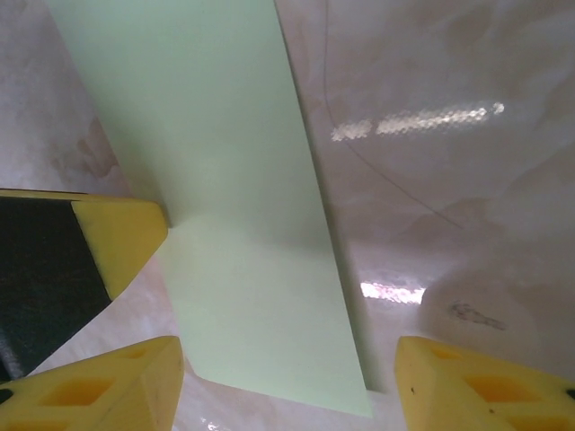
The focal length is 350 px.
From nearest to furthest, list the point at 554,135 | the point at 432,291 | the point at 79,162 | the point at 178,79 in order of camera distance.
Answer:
the point at 554,135
the point at 432,291
the point at 178,79
the point at 79,162

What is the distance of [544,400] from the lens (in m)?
0.06

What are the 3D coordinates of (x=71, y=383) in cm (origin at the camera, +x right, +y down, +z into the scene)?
(-4.3, 3.3, 6.9)

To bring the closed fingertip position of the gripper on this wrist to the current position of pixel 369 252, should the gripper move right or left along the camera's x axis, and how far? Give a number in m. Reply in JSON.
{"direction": "right", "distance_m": 0.023}

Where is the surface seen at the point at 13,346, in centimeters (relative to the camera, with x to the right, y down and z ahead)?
(-7.5, 3.5, 9.6)

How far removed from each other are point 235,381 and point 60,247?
0.10 meters

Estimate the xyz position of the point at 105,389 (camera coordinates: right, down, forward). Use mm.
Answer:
(-36, 34, 70)

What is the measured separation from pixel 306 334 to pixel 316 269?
0.03 metres

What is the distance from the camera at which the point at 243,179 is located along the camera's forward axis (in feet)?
0.40

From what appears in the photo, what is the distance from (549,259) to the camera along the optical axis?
0.255 ft

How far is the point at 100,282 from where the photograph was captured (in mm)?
112

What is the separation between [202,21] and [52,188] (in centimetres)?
15.1

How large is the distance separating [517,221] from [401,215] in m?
0.03

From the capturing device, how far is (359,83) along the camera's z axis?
0.09 m

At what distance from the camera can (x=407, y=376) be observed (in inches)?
3.29

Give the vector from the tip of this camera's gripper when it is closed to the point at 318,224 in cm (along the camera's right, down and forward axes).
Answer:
(0.9, -3.4, 1.6)

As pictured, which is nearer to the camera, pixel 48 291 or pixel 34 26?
pixel 48 291

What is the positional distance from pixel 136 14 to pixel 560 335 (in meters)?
0.16

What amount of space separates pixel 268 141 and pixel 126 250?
6.2cm

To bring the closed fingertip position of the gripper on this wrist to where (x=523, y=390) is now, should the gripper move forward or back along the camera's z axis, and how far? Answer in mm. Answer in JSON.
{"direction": "back", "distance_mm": 28}

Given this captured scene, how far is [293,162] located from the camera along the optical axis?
0.353ft

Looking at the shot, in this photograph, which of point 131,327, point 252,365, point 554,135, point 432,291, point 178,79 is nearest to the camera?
point 554,135

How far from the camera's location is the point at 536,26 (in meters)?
0.07

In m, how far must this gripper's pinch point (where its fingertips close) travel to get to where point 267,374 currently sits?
0.06

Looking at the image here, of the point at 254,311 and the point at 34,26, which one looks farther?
the point at 34,26

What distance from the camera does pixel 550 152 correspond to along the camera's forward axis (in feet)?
0.24
